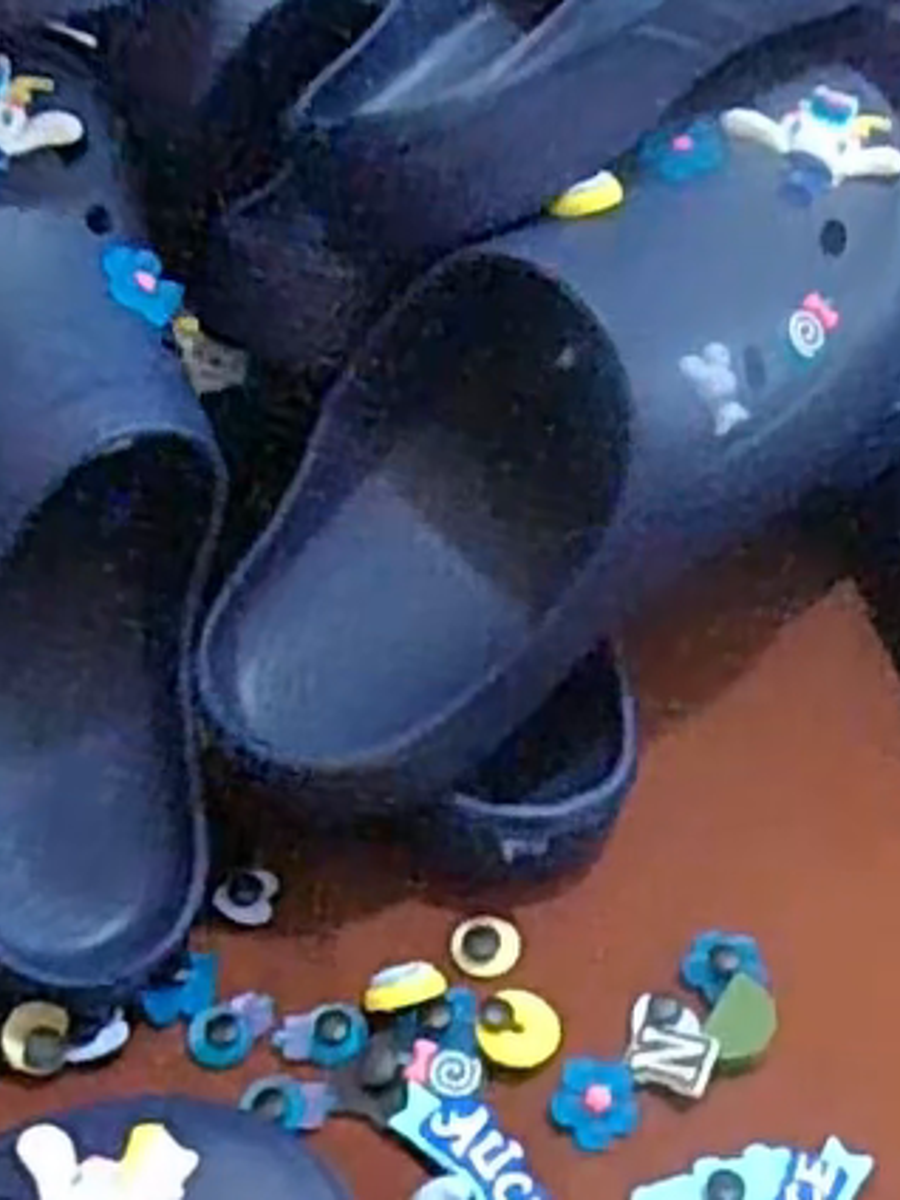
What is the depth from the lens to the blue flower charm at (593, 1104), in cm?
45.1
